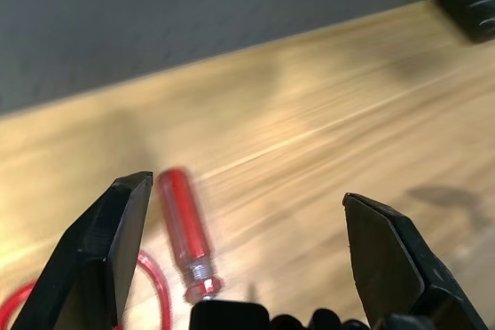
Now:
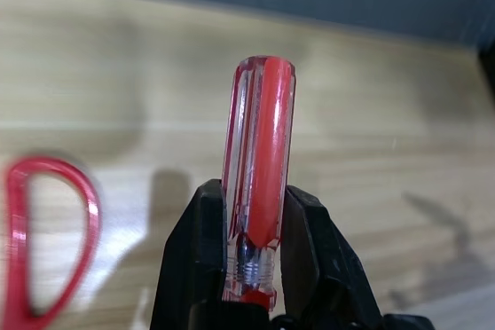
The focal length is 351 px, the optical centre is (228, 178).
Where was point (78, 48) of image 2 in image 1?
[92, 147]
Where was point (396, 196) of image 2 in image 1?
[402, 161]
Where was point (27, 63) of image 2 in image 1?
[59, 177]
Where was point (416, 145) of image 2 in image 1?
[403, 108]
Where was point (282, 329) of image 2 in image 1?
on the gripper
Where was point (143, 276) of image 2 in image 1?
hidden
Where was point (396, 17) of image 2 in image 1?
[342, 3]
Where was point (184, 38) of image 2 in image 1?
[172, 101]
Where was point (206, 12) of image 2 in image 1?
[181, 73]
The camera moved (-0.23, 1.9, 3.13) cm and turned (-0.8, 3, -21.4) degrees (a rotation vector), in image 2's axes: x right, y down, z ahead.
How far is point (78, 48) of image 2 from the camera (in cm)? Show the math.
Same point in image 1: (92, 147)
Lens distortion: small
With the camera's turn undone = (92, 147) rotated by (0.8, -3, 21.4) degrees = (93, 89)
Disparity in y = 89 - 48 = 41 px
Pixels from centre = 89 - 178 = -89 px
Depth = (focal length · move down - pixels from centre · move ahead) / disparity = (351 · 1.9 - (-89) · 3.13) / 41 = (666.9 - (-278.57)) / 41 = 945.47 / 41 = 23.1 cm
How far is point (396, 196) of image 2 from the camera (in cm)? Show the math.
Same point in image 1: (402, 161)
Lens distortion: small
With the camera's turn undone = (402, 161) rotated by (0.8, -3, 21.4) degrees = (375, 216)
Disparity in x = 375 - 396 = -21 px
Pixels from centre = 375 - 228 = 147 px
Depth = (focal length · move right - pixels from centre · move ahead) / disparity = (351 · (-0.23) - 147 · 3.13) / (-21) = (-80.73 - 460.11) / (-21) = -540.84 / (-21) = 25.8 cm
